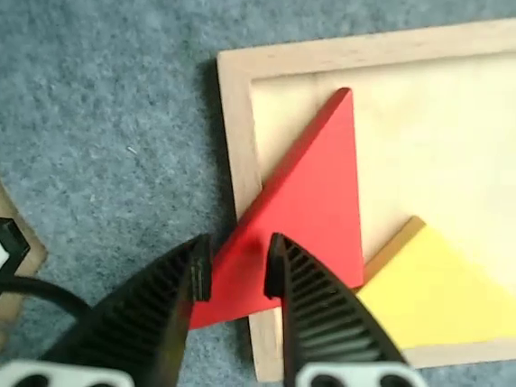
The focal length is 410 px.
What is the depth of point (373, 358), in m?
0.078
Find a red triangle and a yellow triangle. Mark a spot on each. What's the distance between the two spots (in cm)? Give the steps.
Red triangle: at (317, 198), depth ≈ 13.0 cm
Yellow triangle: at (426, 292), depth ≈ 14.2 cm
Offset in the image plane ≈ 5.2 cm
Depth offset = 14.2 − 13.0 = 1.2 cm
Distance = √(offset in the image plane² + depth offset²) = √(5.2² + 1.2²) = 5.3 cm
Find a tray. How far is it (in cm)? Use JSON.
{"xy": [236, 143], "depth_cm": 13.0}
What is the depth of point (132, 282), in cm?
9.8
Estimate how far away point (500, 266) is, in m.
0.148
